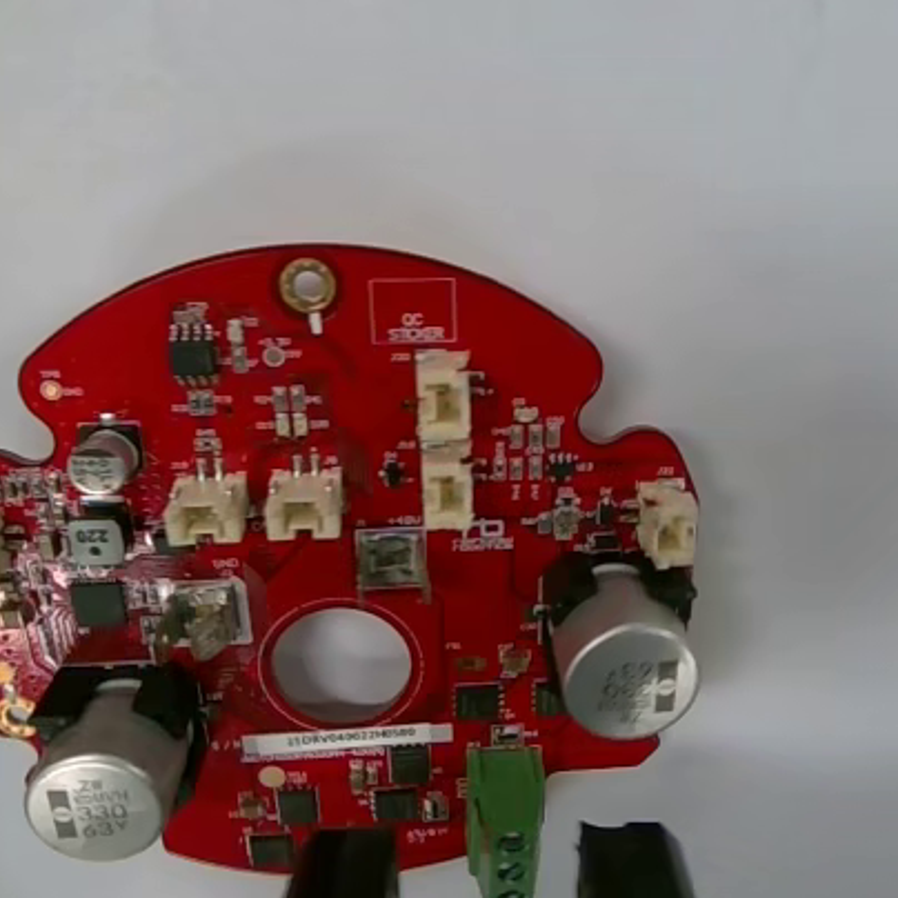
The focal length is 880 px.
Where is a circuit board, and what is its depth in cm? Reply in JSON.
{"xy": [272, 441], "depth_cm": 10.1}
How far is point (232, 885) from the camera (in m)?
0.129
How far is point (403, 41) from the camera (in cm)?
10.3
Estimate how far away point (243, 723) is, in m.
0.117
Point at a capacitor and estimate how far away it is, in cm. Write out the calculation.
Pixel: (621, 656)
Edge pixels: (593, 573), (647, 735)
Apparent size = sqrt((647 - 593)^2 + (735 - 573)^2) = 171 px
Actual size: about 1.9 cm
Depth = focal length * actual size / apparent size = 880 * 1.9 / 171 = 9.8 cm
